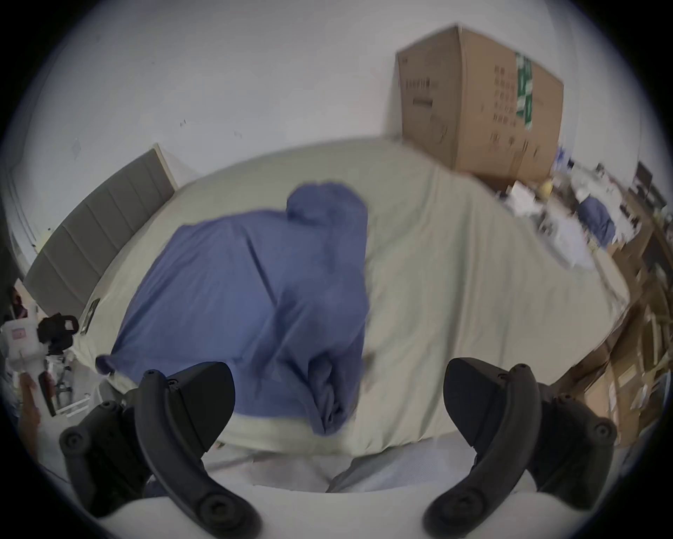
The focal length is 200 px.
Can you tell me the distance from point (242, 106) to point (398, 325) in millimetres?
1242

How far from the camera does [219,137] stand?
34.28 inches

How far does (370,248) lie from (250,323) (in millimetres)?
221

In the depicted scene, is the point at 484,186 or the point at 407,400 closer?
the point at 407,400

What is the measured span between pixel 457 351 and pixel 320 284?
0.201 meters

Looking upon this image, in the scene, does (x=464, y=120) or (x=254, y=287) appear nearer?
(x=254, y=287)

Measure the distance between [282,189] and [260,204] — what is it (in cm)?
9.0

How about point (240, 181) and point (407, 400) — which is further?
point (240, 181)

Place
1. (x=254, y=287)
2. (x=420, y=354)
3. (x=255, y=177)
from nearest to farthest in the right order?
(x=420, y=354), (x=254, y=287), (x=255, y=177)

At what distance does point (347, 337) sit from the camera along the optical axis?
22.5cm

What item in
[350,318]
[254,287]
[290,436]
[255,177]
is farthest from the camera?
[255,177]

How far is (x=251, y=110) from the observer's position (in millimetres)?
791

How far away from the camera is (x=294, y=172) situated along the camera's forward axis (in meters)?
0.646

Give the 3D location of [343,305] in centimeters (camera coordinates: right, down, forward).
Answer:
(0.9, 4.6, 25.4)

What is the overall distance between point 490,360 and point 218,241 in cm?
53.8

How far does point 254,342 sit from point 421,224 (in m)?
0.349

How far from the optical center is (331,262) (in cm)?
30.5

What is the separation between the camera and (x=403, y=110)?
2.636 feet

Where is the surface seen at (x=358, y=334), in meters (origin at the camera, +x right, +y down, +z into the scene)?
(0.027, 0.078, 0.232)

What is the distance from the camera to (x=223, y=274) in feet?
1.091

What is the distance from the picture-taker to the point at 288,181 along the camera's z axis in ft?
1.922

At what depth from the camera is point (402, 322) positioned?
9.31 inches

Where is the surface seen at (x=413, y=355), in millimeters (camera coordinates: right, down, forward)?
(89, 99, 206)
